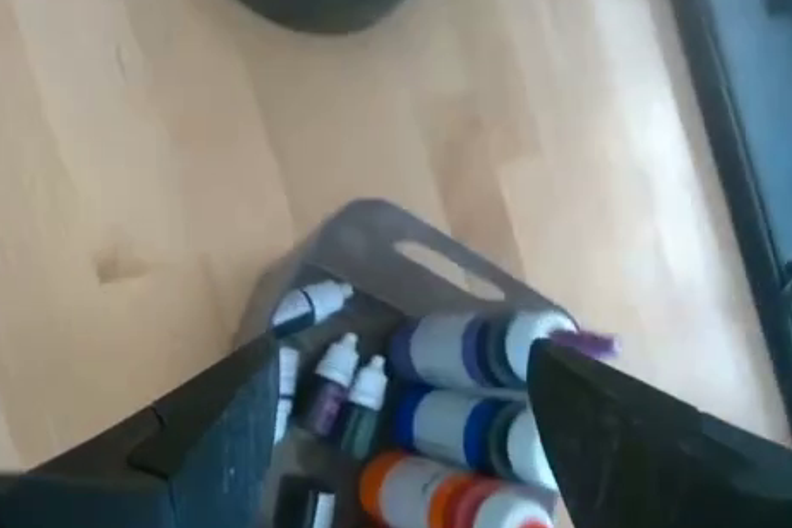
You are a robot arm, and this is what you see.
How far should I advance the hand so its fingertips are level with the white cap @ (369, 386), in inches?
5.3
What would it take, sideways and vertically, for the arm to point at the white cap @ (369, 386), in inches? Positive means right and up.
[0.0, -3.3]
